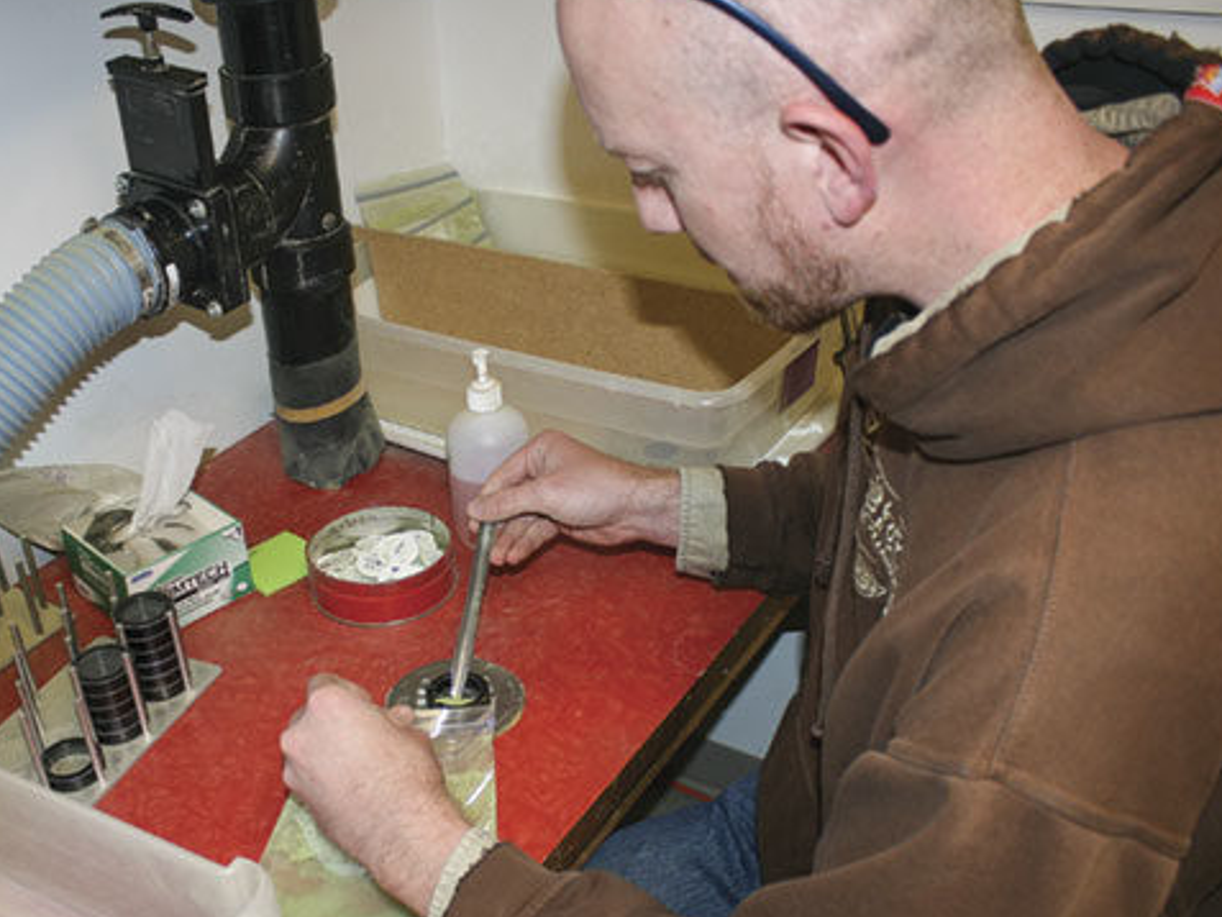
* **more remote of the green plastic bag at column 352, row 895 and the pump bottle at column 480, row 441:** The pump bottle.
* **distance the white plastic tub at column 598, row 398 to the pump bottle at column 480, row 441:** 11 cm.
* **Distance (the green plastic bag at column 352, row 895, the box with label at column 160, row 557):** 31 cm.
